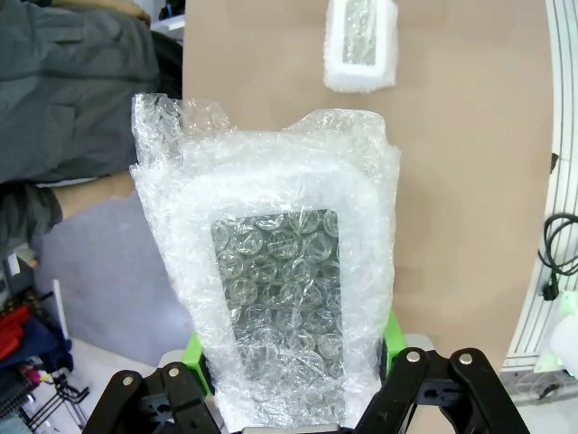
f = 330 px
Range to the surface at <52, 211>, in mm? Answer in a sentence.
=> The surface at <52, 211> appears at a camera distance of 498 mm.
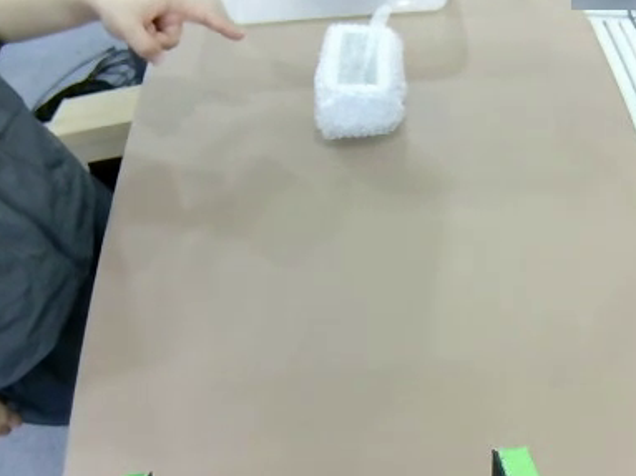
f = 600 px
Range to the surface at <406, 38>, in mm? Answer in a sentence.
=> The surface at <406, 38> appears at a camera distance of 743 mm.
